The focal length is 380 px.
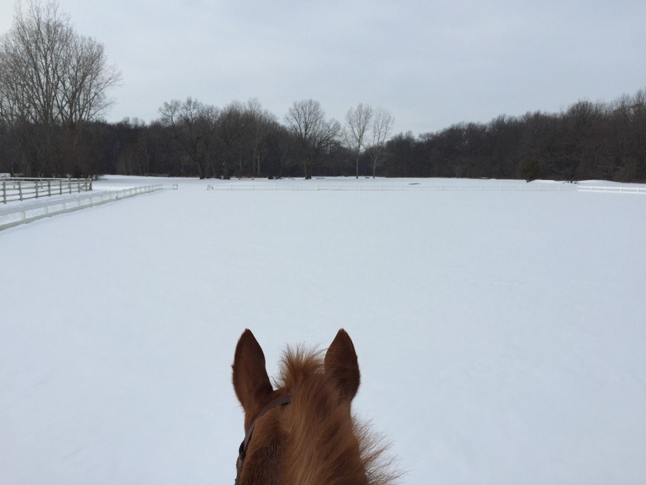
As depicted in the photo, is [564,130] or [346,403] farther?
[564,130]

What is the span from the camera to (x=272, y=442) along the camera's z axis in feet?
2.29

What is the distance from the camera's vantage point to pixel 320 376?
792 millimetres

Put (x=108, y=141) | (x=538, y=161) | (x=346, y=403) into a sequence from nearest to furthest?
(x=346, y=403) → (x=538, y=161) → (x=108, y=141)

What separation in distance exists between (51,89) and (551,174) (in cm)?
6359

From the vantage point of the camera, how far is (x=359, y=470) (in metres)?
0.63

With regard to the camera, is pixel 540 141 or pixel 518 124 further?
pixel 518 124

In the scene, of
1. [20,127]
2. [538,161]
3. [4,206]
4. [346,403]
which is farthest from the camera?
[538,161]

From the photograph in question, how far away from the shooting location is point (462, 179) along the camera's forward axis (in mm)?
63719

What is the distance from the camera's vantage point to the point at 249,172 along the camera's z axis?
68.0 m

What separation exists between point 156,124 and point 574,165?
233 ft

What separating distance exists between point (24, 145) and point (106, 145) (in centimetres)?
3685

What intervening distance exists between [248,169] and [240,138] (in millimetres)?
10388

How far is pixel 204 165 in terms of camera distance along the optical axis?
61.3m

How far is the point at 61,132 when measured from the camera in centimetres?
3538

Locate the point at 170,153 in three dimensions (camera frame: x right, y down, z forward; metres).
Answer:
(-28.05, -16.44, 70.31)

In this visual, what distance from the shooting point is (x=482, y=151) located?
236 feet

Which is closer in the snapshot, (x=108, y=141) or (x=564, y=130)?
(x=564, y=130)

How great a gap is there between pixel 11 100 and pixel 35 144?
4.14 metres

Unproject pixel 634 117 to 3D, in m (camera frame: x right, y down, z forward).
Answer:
(38.34, -15.31, 46.94)

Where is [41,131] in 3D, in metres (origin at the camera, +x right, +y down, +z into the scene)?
(-24.38, -9.60, 33.12)

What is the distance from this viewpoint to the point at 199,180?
178 ft

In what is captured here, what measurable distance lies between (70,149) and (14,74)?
666 cm
